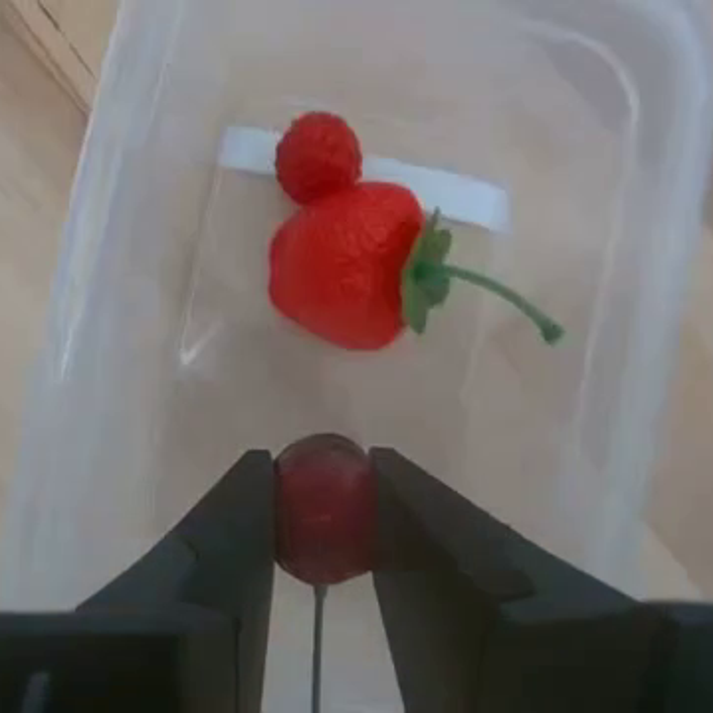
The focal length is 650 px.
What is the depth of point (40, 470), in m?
0.18
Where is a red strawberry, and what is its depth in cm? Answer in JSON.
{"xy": [355, 262], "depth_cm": 14.8}
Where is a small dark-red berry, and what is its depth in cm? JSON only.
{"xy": [323, 508], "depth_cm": 9.6}
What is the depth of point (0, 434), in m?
0.18
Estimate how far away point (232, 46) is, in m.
0.18
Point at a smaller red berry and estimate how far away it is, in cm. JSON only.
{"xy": [315, 153], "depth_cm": 15.9}
